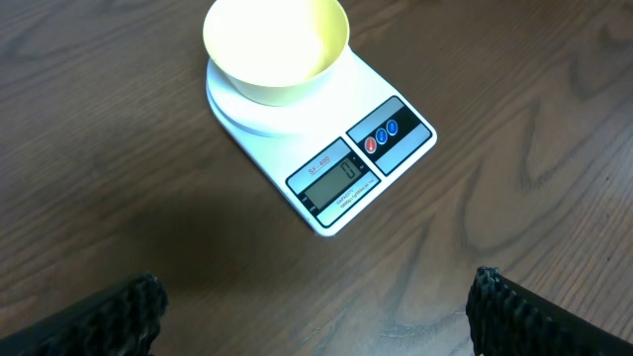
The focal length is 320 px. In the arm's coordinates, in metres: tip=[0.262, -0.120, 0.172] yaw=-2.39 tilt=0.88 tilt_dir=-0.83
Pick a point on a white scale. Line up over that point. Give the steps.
White scale: pixel (332, 144)
Where the gripper would land: (312, 312)
Gap right in the picture ~ 0.015 m
Gap up in the picture ~ 0.139 m
Picture right, in the arm's axes = (cos(yaw), sin(yaw)) = (cos(-2.39), sin(-2.39)) = (-0.731, -0.683)
Picture up, in the arm's axes = (-sin(yaw), cos(yaw)) = (0.683, -0.731)
Move = gap right * picture right + gap up * picture up = 0.015 * (-0.731, -0.683) + 0.139 * (0.683, -0.731) = (0.084, -0.112) m
Target = tip + move = (0.262, -0.120) + (0.084, -0.112) = (0.346, -0.232) m
Distance to move = sqrt(0.084**2 + (-0.112)**2) = 0.140 m
Lined up before moving (within 0.02 m)? 0.140 >= 0.02, so no
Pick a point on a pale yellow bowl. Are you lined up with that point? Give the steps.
Pale yellow bowl: pixel (275, 40)
Where the gripper would land: (312, 312)
Gap right in the picture ~ -0.040 m
Gap up in the picture ~ 0.232 m
Picture right, in the arm's axes = (cos(yaw), sin(yaw)) = (cos(-2.39), sin(-2.39)) = (-0.731, -0.683)
Picture up, in the arm's axes = (-sin(yaw), cos(yaw)) = (0.683, -0.731)
Move = gap right * picture right + gap up * picture up = -0.040 * (-0.731, -0.683) + 0.232 * (0.683, -0.731) = (0.188, -0.142) m
Target = tip + move = (0.262, -0.120) + (0.188, -0.142) = (0.450, -0.262) m
Distance to move = sqrt(0.188**2 + (-0.142)**2) = 0.236 m
Lined up (within 0.02 m)? 0.236 >= 0.02, so no
